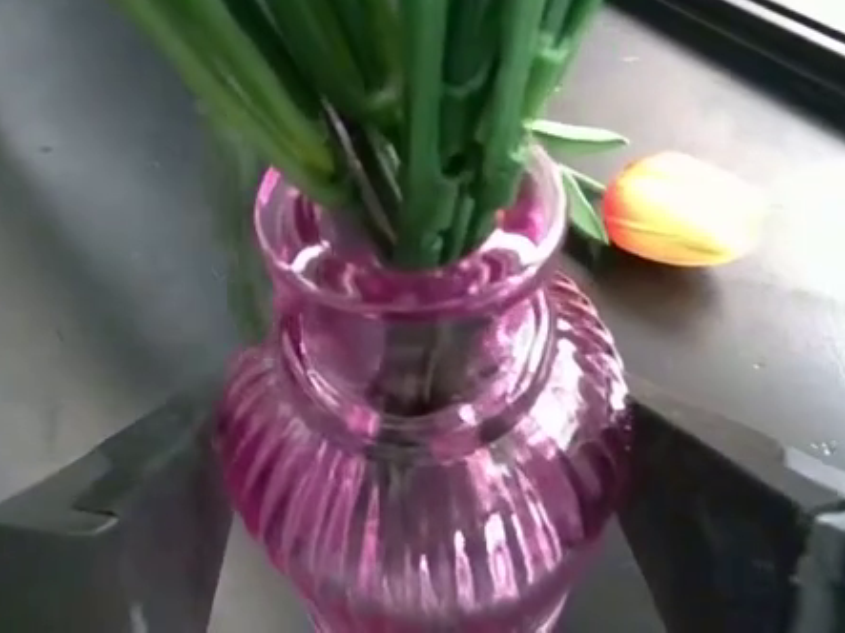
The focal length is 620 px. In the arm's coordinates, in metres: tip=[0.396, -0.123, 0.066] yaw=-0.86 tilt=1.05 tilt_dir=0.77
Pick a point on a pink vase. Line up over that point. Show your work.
Pink vase: pixel (422, 443)
Spot straight below the gripper: (434, 393)
Error right in the image ≈ -0.003 m
Error up in the image ≈ -0.021 m
Image right, in the arm's axes = (cos(yaw), sin(yaw)) = (cos(-0.86), sin(-0.86)) = (0.652, -0.758)
Image up, in the arm's axes = (-sin(yaw), cos(yaw)) = (0.758, 0.652)
Move = error right × image right + error up × image up = -0.003 × (0.652, -0.758) + (-0.021) × (0.758, 0.652) = (-0.018, -0.011) m
Target = tip + move = (0.396, -0.123) + (-0.018, -0.011) = (0.378, -0.134) m
Distance to move = √((-0.018)² + (-0.011)²) = 0.021 m
Already lined up (within 0.02 m)? 0.021 ≥ 0.02, so no
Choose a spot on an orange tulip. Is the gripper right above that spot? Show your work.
Orange tulip: pixel (680, 208)
Spot straight below the gripper: (434, 393)
Error right in the image ≈ 0.079 m
Error up in the image ≈ 0.085 m
Image right, in the arm's axes = (cos(yaw), sin(yaw)) = (cos(-0.86), sin(-0.86)) = (0.652, -0.758)
Image up, in the arm's axes = (-sin(yaw), cos(yaw)) = (0.758, 0.652)
Move = error right × image right + error up × image up = 0.079 × (0.652, -0.758) + 0.085 × (0.758, 0.652) = (0.116, -0.004) m
Target = tip + move = (0.396, -0.123) + (0.116, -0.004) = (0.512, -0.127) m
Distance to move = √(0.116² + (-0.004)²) = 0.116 m
Lined up (within 0.02 m)? 0.116 ≥ 0.02, so no
